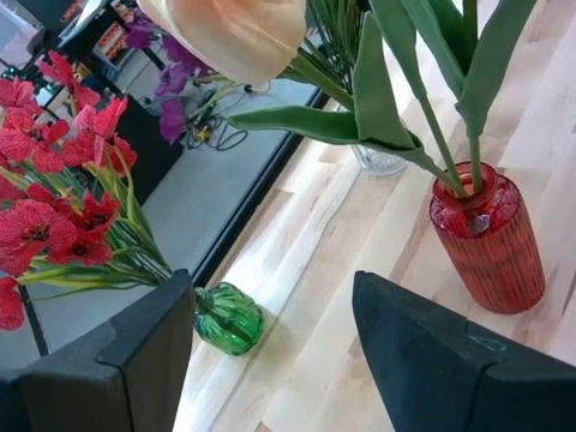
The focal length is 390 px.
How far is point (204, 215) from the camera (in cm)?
227.5
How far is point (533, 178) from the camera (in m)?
0.342
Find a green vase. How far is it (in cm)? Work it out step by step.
Pixel: (229, 313)
Opposite edges: (228, 353), (230, 284)
Size in pixels = sqrt((230 - 228)^2 + (353 - 284)^2) = 69 px
Physical size ≈ 7.3 cm
Distance from the camera = focal length * physical size / size in pixels = 390 * 7.3 / 69 = 41.3 cm
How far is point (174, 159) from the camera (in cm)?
290.0
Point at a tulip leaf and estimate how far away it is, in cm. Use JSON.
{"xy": [502, 31], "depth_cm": 14.2}
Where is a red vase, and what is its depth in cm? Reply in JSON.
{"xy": [483, 226], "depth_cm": 23.0}
